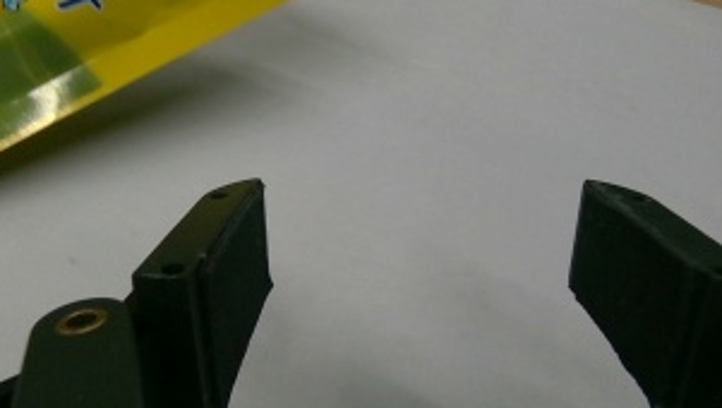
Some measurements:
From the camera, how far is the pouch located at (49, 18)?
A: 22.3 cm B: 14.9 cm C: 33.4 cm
B
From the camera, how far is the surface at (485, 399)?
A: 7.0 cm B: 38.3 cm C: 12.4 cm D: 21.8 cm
C
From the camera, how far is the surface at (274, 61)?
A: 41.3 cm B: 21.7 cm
B
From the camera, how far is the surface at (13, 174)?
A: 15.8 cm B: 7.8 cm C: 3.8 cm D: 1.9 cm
A
